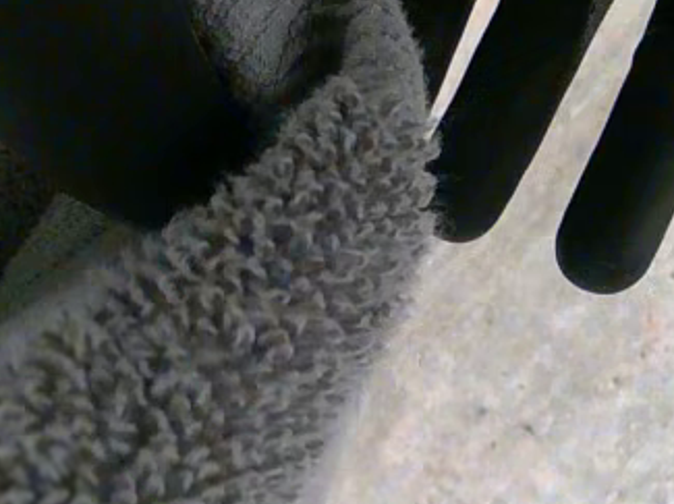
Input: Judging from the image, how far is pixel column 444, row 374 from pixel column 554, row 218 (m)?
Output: ~0.155 m
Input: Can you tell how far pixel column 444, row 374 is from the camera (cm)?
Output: ~67.3 cm
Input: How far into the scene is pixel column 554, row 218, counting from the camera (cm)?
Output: ~65.1 cm
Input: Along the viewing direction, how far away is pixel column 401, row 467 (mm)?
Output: ~679 mm
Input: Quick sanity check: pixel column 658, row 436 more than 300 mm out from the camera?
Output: Yes
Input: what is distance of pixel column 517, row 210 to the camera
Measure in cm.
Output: ~66.3 cm
